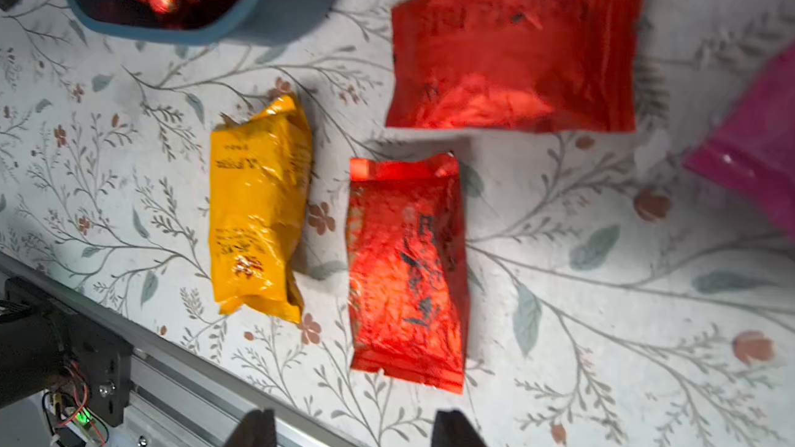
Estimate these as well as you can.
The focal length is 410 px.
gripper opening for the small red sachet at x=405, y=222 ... 5cm
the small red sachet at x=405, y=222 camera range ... 19cm
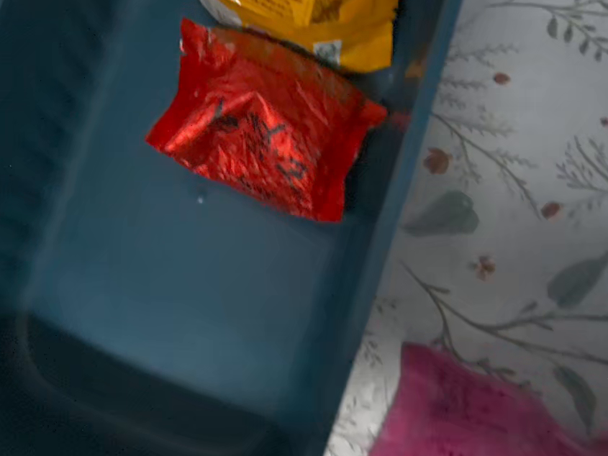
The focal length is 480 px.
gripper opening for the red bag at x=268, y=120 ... 8cm
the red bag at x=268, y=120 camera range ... 19cm
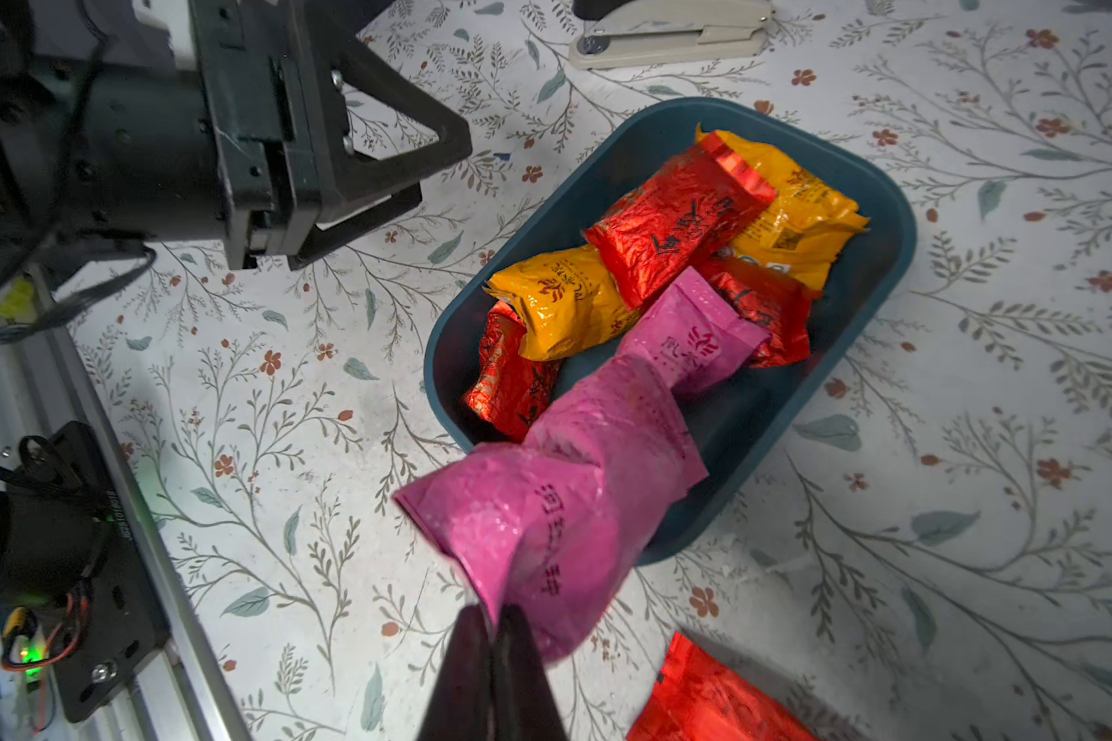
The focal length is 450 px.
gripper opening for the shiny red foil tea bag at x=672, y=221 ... 5cm
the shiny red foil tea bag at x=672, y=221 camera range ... 25cm
